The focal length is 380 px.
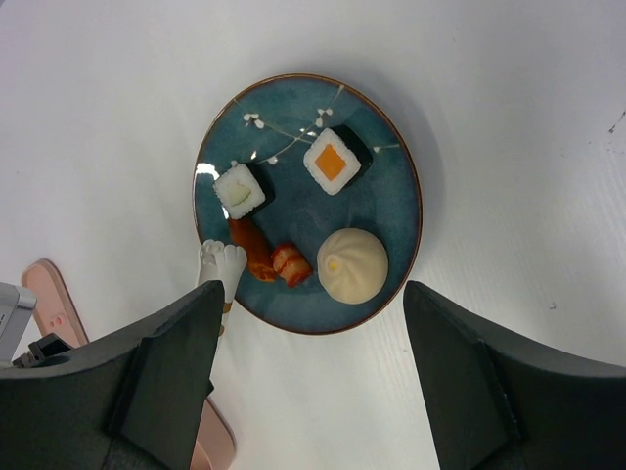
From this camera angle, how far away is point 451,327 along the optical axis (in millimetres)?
99

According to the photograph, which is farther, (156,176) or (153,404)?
(156,176)

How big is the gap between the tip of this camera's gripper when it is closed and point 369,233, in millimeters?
151

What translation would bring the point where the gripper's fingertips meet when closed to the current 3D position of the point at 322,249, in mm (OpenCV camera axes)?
(6, -12, 153)

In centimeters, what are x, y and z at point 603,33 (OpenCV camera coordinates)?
(17.2, -12.3, 22.8)

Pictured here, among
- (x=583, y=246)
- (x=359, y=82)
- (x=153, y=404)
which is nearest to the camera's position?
(x=153, y=404)

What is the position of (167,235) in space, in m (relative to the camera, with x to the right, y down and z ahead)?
(-0.168, -0.004, 0.430)

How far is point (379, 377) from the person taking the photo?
1.128ft

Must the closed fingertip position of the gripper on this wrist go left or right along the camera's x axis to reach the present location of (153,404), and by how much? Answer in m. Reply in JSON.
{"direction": "left", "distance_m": 0.036}

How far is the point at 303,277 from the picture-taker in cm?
33.6

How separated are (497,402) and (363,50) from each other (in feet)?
0.923

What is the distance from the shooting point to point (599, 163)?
0.241m

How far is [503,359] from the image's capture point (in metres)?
0.074

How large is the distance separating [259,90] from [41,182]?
1.308 ft

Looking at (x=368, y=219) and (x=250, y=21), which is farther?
(x=250, y=21)

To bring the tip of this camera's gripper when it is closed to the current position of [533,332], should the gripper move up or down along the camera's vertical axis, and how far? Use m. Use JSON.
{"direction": "down", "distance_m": 0.049}

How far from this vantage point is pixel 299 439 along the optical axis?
0.402 meters

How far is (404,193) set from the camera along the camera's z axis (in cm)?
27.7

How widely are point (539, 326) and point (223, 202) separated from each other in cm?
26.9

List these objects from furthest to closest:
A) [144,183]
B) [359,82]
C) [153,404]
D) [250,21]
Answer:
[144,183], [250,21], [359,82], [153,404]

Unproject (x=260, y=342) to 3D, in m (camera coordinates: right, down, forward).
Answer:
(-0.059, 0.107, 0.399)

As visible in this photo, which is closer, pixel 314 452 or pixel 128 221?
pixel 314 452

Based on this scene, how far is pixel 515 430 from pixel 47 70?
597mm

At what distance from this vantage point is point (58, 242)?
533 mm

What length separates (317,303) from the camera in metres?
0.336

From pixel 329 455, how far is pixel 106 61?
19.13 inches

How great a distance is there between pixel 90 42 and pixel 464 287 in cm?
46.8
